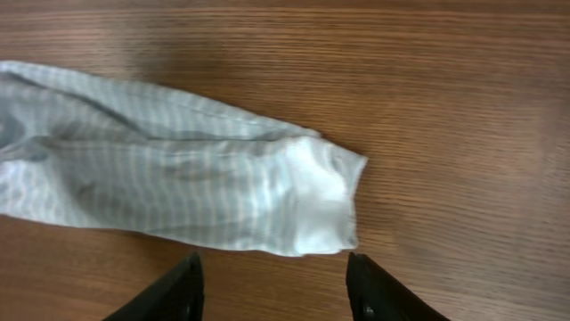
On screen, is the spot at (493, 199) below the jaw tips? No.
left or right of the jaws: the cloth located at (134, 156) Left.
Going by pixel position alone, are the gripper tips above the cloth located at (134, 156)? No.
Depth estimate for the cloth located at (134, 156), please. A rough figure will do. 21 cm.
